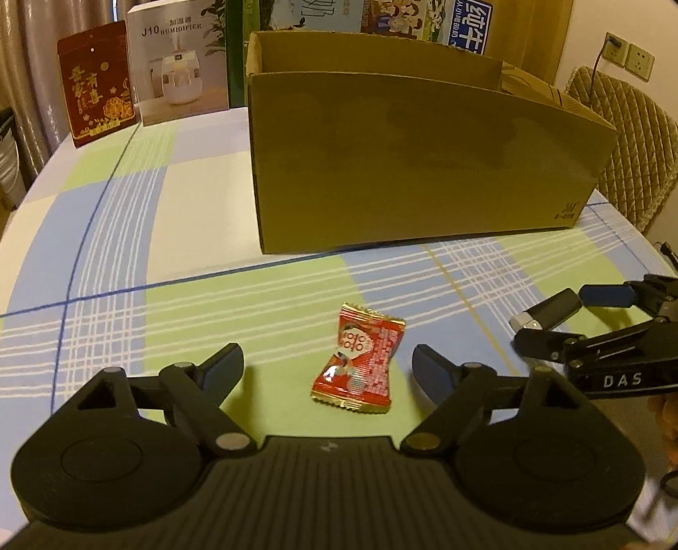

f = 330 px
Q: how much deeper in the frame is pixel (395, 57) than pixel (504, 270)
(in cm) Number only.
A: 6.8
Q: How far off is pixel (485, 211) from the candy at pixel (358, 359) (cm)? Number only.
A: 16.5
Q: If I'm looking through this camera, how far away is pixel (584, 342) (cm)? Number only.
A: 13.3
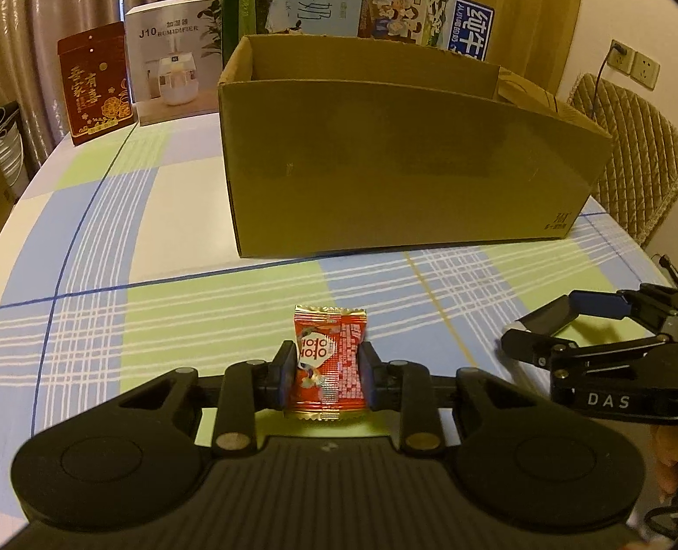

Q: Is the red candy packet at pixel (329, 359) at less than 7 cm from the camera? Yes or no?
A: No
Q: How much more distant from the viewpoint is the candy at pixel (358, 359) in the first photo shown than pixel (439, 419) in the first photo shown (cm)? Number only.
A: 9.4
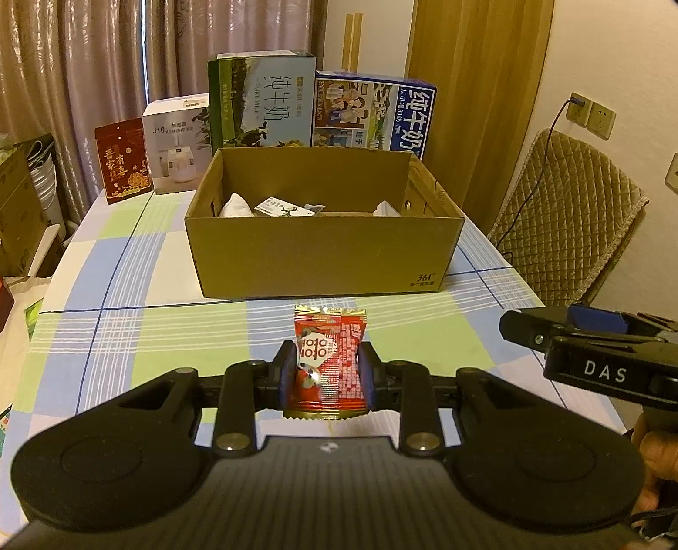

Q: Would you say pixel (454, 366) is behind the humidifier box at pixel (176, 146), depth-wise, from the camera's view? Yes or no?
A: No
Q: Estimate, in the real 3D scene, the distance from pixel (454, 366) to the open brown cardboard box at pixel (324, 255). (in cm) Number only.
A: 21.0
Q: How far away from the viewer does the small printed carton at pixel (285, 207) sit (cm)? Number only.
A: 50.4
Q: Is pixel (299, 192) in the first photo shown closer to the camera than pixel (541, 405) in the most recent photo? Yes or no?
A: No
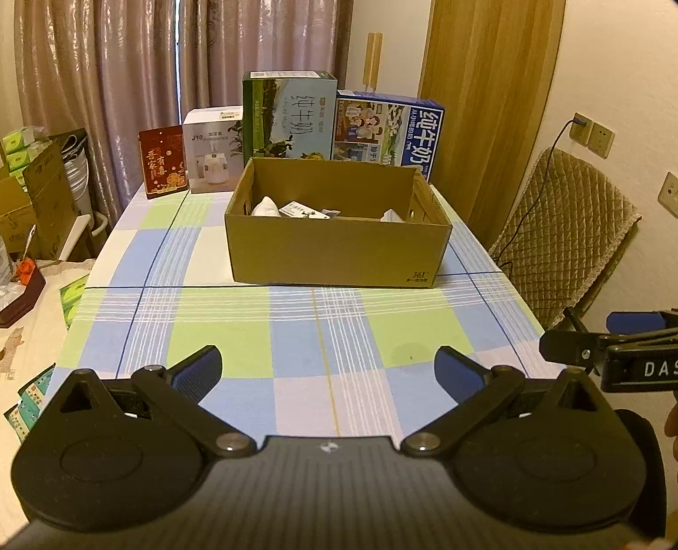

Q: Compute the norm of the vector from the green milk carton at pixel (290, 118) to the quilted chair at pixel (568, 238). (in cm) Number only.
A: 84.0
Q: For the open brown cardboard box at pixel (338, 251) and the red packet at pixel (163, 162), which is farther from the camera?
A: red packet
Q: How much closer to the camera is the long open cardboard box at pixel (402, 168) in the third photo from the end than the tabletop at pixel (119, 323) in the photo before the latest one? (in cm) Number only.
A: 16.3
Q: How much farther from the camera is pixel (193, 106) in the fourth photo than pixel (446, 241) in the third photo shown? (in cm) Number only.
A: 89.6
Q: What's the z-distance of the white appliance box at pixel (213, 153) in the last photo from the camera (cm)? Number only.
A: 65.0
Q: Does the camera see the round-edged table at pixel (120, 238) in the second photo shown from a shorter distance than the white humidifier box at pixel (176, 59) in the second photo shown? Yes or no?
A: Yes
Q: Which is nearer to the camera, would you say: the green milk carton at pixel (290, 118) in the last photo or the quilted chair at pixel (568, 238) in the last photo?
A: green milk carton
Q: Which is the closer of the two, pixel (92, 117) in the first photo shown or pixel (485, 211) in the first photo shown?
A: pixel (485, 211) in the first photo shown
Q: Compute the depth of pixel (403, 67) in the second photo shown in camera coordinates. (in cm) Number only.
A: 32.2
